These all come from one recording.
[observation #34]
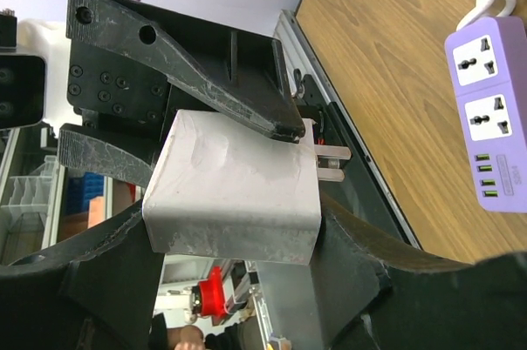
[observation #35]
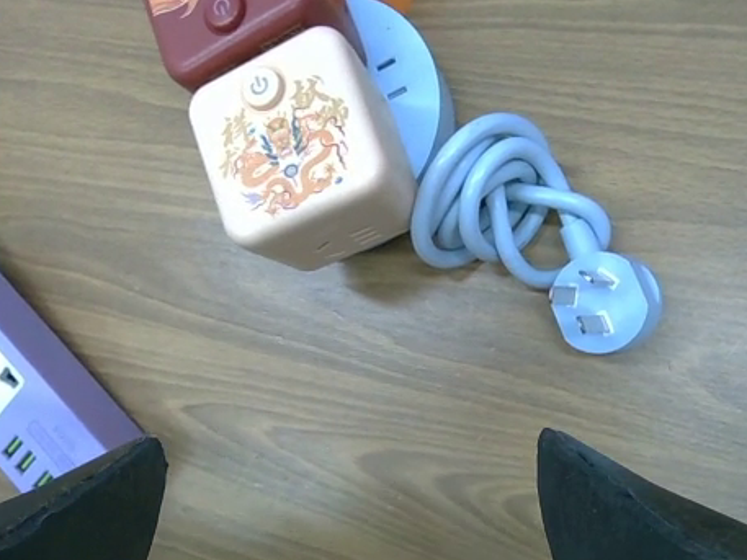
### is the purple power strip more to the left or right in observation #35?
left

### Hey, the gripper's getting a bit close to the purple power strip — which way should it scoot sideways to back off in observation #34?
left

